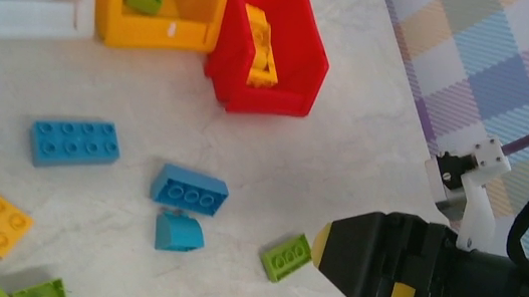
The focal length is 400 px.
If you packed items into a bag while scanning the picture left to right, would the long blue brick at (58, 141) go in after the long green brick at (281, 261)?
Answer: no
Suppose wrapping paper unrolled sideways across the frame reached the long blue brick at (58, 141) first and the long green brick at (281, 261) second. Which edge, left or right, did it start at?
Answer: left
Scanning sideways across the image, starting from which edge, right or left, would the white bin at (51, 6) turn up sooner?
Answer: left
